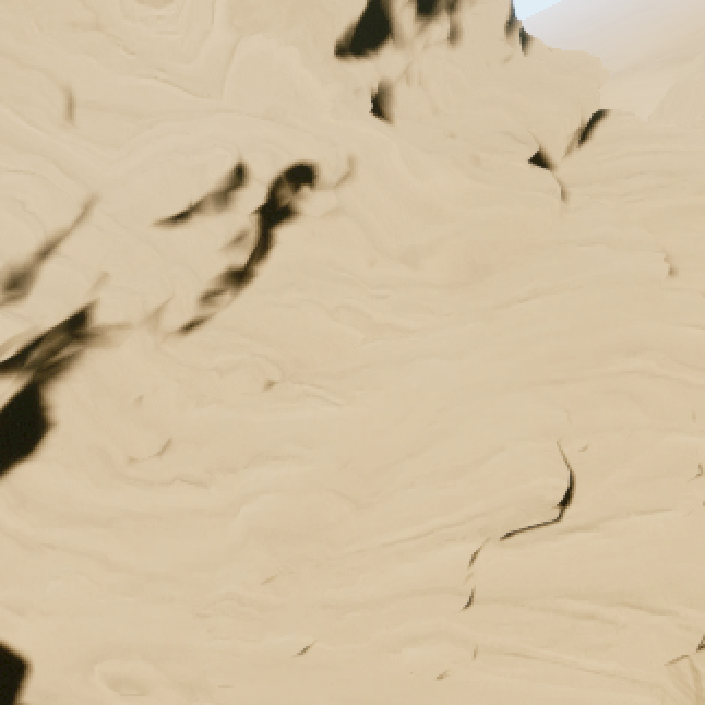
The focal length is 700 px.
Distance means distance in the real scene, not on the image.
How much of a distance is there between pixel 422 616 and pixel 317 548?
12.7 ft

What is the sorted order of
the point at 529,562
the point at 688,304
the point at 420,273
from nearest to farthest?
the point at 529,562 → the point at 688,304 → the point at 420,273

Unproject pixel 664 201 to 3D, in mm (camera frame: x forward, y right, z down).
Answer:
(24771, 11103, -5289)

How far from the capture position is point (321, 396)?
906 inches

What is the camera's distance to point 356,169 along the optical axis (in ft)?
81.0

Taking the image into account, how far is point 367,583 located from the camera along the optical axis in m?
19.8

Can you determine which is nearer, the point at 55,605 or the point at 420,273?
the point at 55,605

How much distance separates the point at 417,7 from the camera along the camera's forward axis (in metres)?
26.0

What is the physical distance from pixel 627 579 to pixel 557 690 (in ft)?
11.1

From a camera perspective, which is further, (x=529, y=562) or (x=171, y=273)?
(x=171, y=273)

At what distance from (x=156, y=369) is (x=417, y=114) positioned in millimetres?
13324

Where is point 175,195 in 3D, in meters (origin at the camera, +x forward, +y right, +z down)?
(22.64, -5.58, -4.92)

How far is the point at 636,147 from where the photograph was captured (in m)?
26.8

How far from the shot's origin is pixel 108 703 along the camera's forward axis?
21.9 m

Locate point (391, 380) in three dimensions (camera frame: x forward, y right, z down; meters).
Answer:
(22.72, 1.31, 0.97)

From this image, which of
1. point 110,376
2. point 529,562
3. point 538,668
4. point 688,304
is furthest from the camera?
point 110,376

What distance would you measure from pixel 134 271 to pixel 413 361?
9651mm

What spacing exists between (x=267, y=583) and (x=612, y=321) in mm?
13187

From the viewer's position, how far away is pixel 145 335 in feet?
77.0

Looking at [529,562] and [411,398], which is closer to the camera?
[529,562]

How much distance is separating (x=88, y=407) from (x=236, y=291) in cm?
627

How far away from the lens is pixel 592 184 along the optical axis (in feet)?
86.0

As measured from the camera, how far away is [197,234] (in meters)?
23.6
